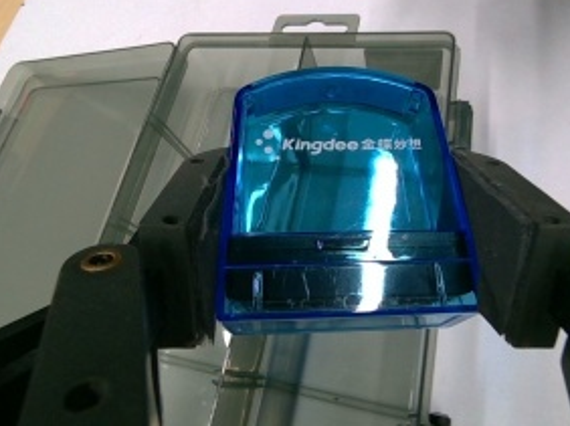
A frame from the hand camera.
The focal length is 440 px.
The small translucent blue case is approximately 5.0 cm in width.
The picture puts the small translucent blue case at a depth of 8.6 cm.
